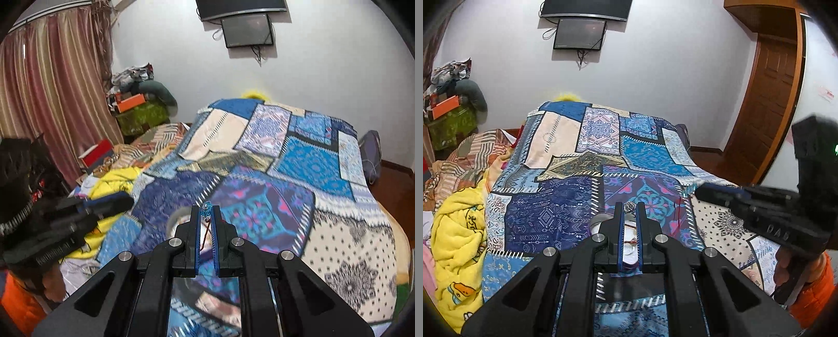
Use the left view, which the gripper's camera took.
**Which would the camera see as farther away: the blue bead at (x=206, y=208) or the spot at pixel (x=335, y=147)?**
The spot at pixel (x=335, y=147) sits farther back.

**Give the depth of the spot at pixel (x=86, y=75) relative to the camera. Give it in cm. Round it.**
The camera is 122 cm from the spot at pixel (x=86, y=75).

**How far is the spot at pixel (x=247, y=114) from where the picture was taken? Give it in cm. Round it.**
Estimated at 66 cm.

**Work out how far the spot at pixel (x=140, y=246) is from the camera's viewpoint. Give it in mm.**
About 265 mm from the camera.

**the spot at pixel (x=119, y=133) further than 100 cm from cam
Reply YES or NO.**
YES

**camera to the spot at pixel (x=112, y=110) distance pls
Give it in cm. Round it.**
About 149 cm.

